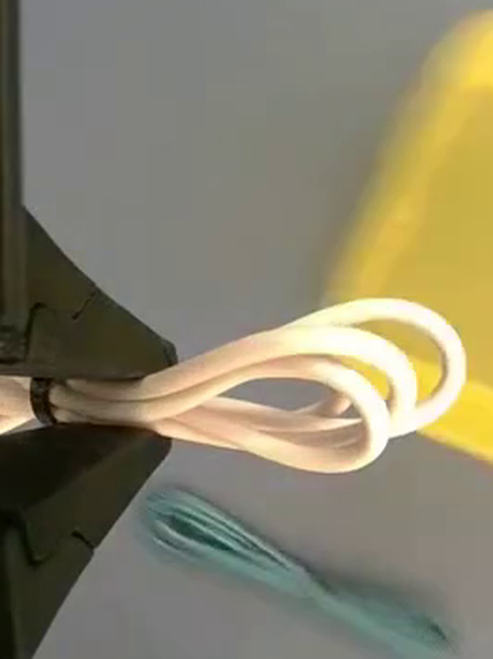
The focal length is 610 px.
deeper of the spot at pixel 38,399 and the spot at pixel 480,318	spot at pixel 480,318
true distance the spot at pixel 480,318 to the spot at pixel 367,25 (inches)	5.1
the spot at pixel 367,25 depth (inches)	9.6
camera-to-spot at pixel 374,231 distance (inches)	8.6
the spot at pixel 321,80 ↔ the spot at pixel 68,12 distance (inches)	4.2
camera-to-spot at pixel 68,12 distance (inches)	9.9
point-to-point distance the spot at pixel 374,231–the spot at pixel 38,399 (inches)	6.0
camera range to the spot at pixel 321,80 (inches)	9.9
